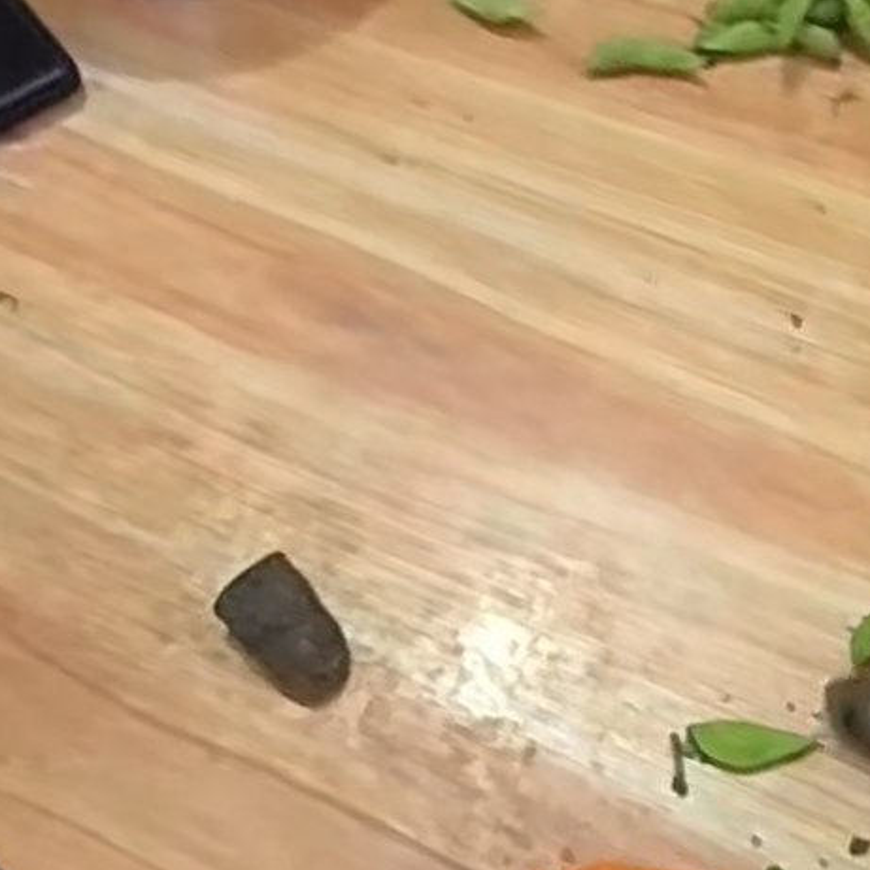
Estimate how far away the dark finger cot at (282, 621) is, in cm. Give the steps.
Opposite edges: (237, 574), (337, 698)
Physical span ≈ 4.3 cm
Apparent span = sqrt((337 - 237)^2 + (698 - 574)^2) = 159 px
Focal length ≈ 1240 px
Distance from the camera = focal length * physical span / apparent span = 1240 * 4.3 / 159 = 33.5 cm
